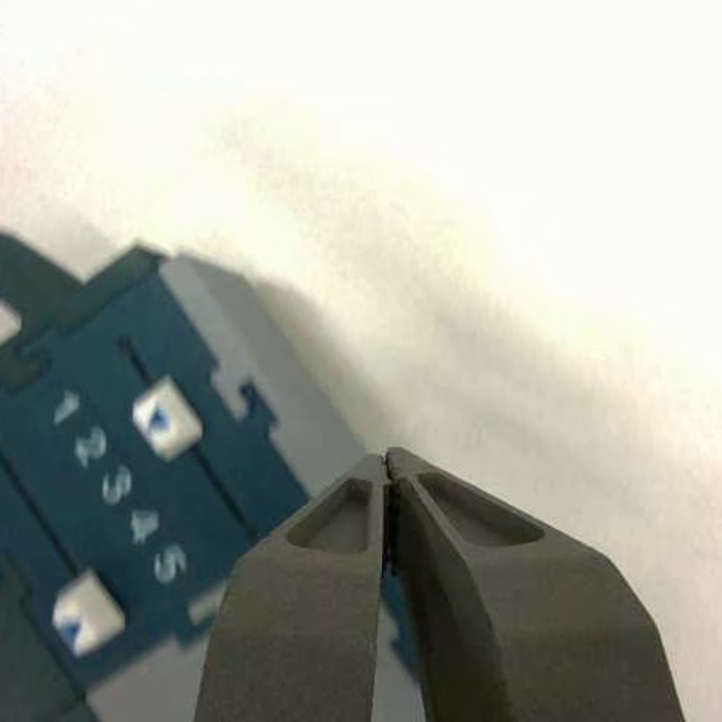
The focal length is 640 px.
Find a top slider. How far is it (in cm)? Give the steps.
Position in the image: (169, 418)
Opposite edges: (146, 391), (187, 449)
Span in the image = √((187 - 146)² + (449 - 391)²) = 71 px
Real span ≈ 2.2 cm
Distance = focal length · real span / span in the image = 640 · 2.2 / 71 = 19.8 cm
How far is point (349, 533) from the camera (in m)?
0.094
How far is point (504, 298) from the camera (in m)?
0.283
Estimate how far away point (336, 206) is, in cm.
28.8
